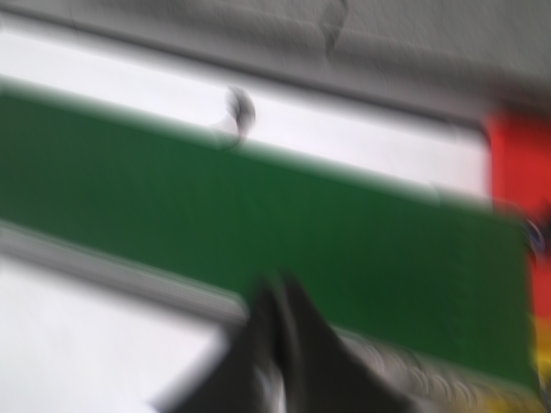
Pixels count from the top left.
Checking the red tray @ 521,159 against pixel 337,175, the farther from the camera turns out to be the red tray @ 521,159.
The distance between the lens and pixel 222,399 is 63 millimeters.
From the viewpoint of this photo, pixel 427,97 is 506 millimeters away.
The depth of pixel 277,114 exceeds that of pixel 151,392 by 202 millimeters.
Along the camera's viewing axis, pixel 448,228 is 352 millimeters out.
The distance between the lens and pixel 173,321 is 365 millimeters.
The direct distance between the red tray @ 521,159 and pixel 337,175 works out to 262 millimeters.
